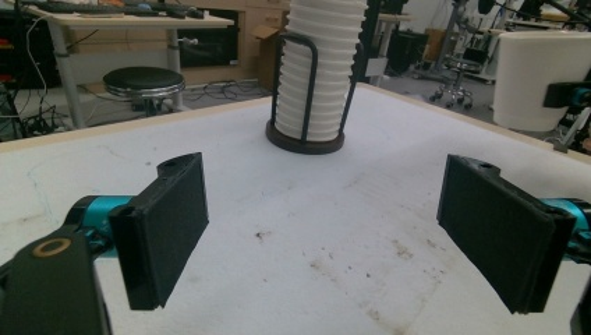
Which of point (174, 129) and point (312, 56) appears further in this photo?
point (174, 129)

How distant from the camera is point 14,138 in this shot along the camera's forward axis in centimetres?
123.2

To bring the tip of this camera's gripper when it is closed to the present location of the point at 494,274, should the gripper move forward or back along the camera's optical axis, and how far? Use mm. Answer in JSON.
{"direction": "back", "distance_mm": 35}

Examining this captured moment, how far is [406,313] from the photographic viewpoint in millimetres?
196

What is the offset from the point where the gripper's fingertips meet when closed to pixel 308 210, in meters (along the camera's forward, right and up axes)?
(0.167, 0.002, -0.032)

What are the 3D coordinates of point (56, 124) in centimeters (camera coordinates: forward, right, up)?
(161.6, -128.9, 22.9)

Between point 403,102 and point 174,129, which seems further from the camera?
point 403,102

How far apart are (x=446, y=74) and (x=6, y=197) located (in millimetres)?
4356

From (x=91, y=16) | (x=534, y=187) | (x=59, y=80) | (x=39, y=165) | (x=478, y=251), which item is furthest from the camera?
(x=59, y=80)

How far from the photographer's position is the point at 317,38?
12.89 inches

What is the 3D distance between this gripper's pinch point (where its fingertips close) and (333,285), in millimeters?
122

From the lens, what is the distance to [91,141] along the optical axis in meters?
0.34

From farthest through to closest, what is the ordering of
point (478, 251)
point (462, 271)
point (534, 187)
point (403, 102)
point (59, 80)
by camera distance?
point (59, 80) → point (403, 102) → point (534, 187) → point (462, 271) → point (478, 251)

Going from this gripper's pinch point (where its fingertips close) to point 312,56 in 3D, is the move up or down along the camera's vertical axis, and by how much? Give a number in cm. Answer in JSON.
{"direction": "up", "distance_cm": 12.7}

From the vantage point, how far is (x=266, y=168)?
0.34 m

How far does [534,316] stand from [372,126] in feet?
1.08

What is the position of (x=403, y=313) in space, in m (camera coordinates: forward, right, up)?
(0.196, 0.070, -0.095)

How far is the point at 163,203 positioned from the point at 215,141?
31.6 cm

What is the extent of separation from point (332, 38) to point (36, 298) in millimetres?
332

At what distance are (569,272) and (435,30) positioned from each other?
176.78 inches

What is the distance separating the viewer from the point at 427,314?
19.7 centimetres

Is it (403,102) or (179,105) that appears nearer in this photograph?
(403,102)

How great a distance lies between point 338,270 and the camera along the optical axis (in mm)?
222

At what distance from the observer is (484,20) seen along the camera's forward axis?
374.6 cm

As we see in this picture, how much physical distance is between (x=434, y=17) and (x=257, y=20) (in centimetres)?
270.5

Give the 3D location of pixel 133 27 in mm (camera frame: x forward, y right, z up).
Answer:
(1196, -648, 559)

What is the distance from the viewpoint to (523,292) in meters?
0.07
